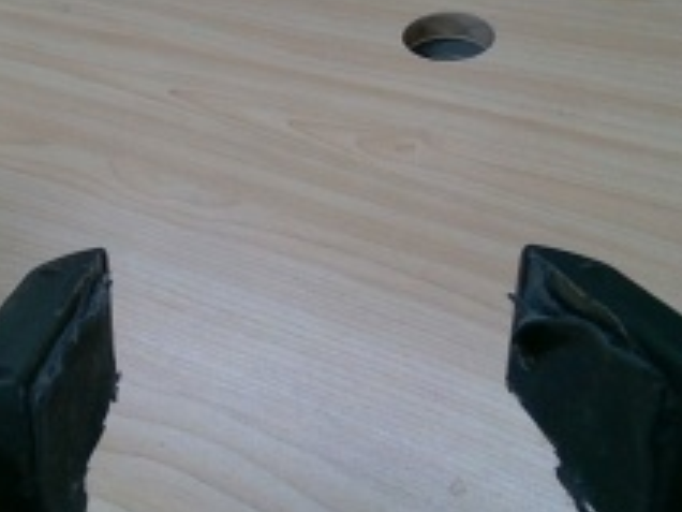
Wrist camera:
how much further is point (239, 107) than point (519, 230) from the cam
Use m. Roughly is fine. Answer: 0.06
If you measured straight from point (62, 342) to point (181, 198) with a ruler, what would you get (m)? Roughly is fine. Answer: 0.25
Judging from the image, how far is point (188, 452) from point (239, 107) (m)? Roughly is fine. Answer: 0.19
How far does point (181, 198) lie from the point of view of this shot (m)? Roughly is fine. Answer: 0.32
